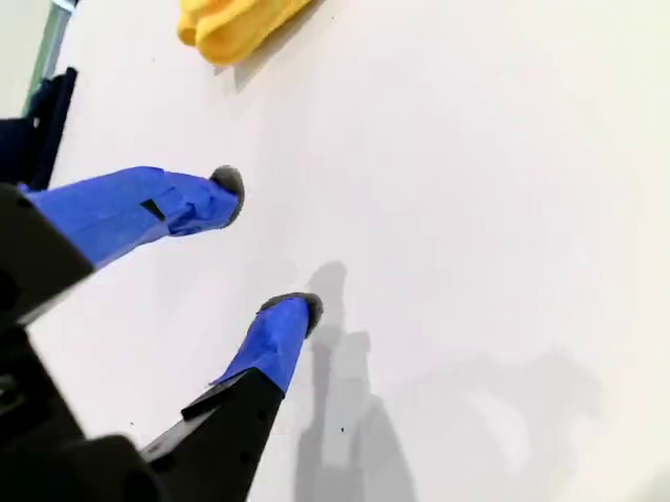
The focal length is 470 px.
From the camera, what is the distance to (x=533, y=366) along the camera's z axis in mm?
132

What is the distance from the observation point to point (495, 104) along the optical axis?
154 millimetres

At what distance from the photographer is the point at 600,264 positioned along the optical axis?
0.413 ft
